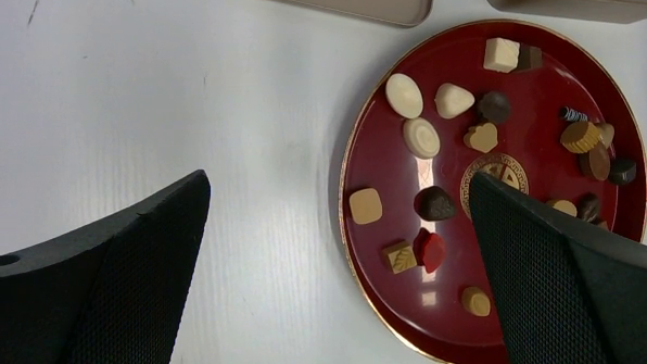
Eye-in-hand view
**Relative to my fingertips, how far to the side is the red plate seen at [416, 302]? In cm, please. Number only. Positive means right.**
+6.2

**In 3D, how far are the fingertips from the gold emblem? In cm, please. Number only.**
27.8

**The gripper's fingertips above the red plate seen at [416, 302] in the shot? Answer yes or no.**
Yes

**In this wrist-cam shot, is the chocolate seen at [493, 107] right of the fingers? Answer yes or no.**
Yes

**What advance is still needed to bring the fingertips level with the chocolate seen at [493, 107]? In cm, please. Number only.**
16.6

